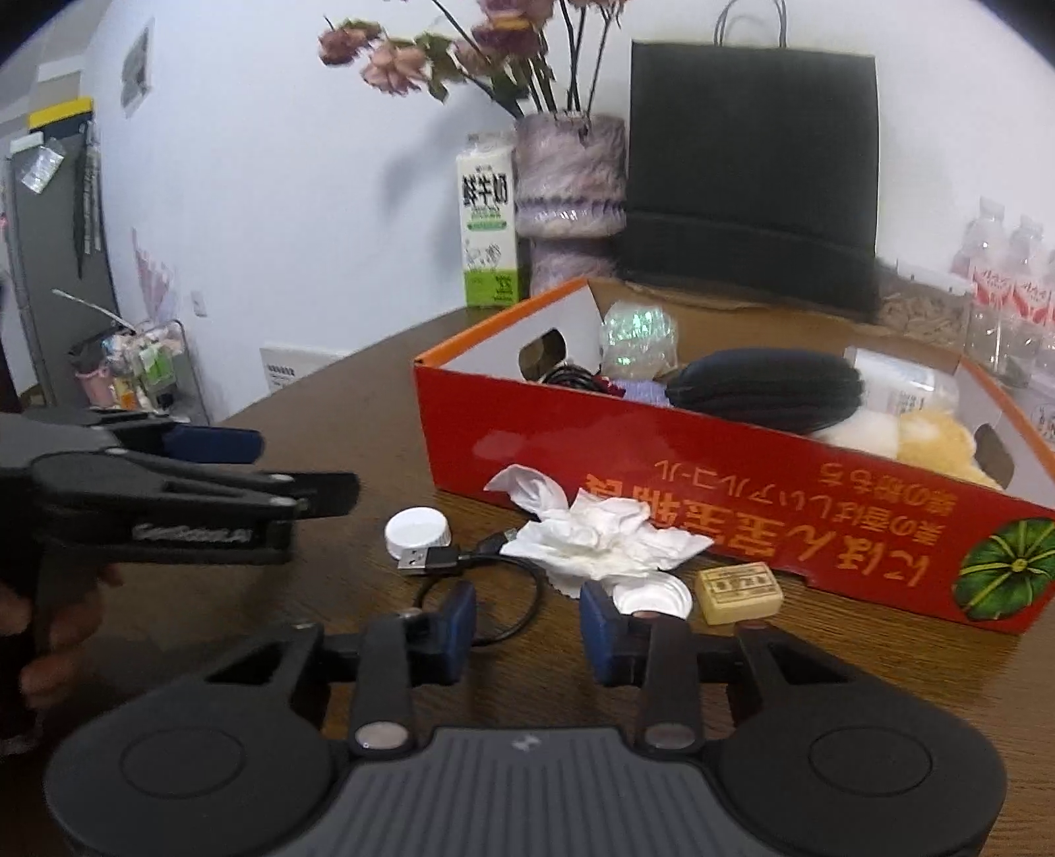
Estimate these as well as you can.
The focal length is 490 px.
Prompt: Suppose the image is rotated so its left edge becomes the top edge. Would the tissue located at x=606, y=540 be above or below the white cap located at x=415, y=528?
Response: Below.

Prompt: If the white cap located at x=415, y=528's image x-coordinate (increasing rightward) were mistakenly reported using the tissue's, would the value be too small or too large?
Response: Too large.

